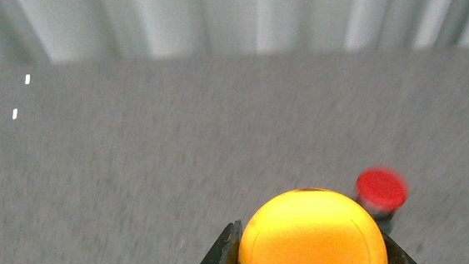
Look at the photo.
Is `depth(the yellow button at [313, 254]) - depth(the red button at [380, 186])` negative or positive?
negative
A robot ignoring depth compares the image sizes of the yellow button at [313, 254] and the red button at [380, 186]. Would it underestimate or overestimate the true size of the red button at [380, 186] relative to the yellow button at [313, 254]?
underestimate
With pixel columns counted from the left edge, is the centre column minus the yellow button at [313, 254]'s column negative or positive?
negative
